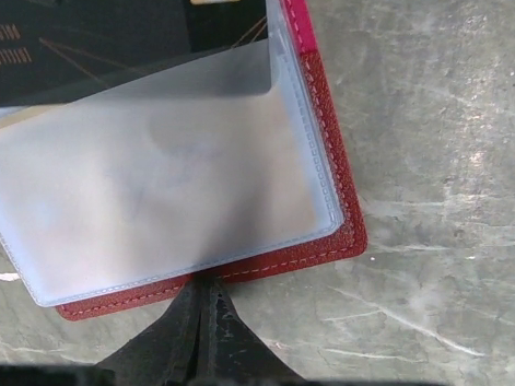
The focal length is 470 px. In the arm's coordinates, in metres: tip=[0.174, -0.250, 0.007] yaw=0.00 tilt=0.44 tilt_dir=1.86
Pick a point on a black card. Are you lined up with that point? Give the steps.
Black card: at (18, 53)
Going straight down, the gripper lands at: (209, 282)
Error right in the image: about -0.040 m
Error up in the image: about 0.070 m
Image right, in the arm's axes = (cos(yaw), sin(yaw)) = (cos(0.00), sin(0.00)) = (1.000, 0.000)
Image up, in the arm's axes = (-sin(yaw), cos(yaw)) = (0.000, 1.000)
Move = error right * image right + error up * image up = -0.040 * (1.000, 0.000) + 0.070 * (0.000, 1.000) = (-0.040, 0.070) m
Goal = tip + move = (0.174, -0.250) + (-0.040, 0.070) = (0.134, -0.180) m
Distance to move = sqrt((-0.040)^2 + 0.070^2) = 0.081 m
Lined up (within 0.02 m)? 0.081 >= 0.02, so no
